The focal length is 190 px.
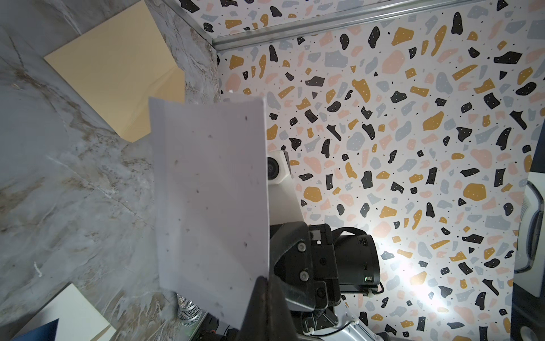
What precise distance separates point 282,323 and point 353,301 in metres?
0.82

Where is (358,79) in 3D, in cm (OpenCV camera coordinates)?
(27.4, -28.1, 58.7)

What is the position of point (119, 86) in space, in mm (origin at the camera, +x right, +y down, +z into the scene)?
(-233, -133, 296)

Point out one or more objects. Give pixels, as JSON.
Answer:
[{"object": "white speckled envelope", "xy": [209, 189]}]

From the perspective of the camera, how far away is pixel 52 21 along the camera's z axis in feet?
0.73

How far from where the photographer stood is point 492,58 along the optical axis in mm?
513

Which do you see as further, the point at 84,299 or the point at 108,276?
the point at 108,276

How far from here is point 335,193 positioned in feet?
2.19

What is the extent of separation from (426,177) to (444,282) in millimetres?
358

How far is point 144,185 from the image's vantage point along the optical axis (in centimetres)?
33.9

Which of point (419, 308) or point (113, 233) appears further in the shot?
point (419, 308)

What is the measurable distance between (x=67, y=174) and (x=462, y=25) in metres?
0.89

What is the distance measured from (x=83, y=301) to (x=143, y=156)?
0.21 m

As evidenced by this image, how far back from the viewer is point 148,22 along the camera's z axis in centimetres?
34.9

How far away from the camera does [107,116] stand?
0.28m

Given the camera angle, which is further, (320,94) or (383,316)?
(383,316)

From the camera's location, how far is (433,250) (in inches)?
25.60

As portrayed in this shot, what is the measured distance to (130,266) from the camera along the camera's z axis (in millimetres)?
315
